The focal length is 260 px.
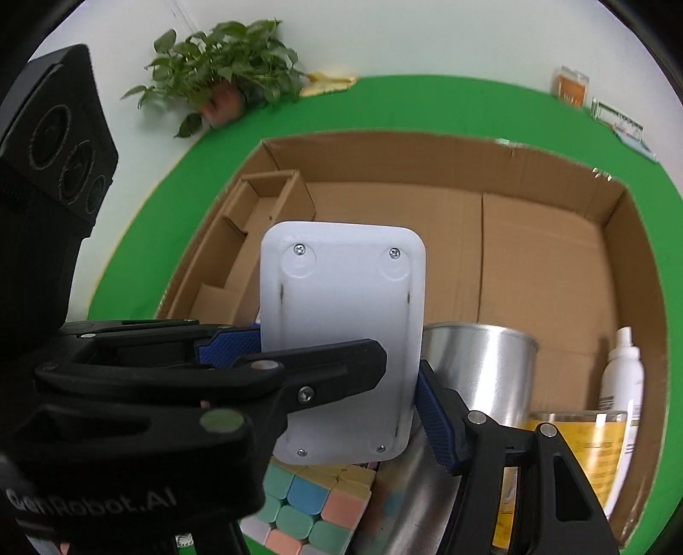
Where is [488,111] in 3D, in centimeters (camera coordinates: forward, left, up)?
(36.3, -28.6, 36.7)

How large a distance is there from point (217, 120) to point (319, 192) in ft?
1.886

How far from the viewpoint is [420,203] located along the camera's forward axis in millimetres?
280

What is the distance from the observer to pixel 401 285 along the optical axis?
0.106m

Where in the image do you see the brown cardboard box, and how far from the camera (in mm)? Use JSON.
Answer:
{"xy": [534, 265], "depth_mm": 215}

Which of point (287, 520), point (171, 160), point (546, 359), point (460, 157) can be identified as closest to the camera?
point (287, 520)

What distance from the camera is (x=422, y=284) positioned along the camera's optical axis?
10.7cm

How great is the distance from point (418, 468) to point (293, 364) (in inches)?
3.89

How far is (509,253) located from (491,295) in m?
0.055

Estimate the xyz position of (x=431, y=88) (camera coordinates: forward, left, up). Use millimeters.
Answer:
(443, -203, 485)

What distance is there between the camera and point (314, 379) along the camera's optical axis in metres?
0.073

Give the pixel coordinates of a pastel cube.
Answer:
(307,504)

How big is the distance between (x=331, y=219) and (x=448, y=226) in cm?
13.3

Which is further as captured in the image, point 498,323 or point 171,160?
point 171,160

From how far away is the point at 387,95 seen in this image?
1.493ft

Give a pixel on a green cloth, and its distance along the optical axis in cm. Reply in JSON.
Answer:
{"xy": [384, 107], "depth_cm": 42.8}

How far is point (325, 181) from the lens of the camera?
0.324 metres

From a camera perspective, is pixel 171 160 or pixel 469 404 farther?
pixel 171 160

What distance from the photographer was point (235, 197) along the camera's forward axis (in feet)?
0.817

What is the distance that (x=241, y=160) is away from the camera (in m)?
0.457
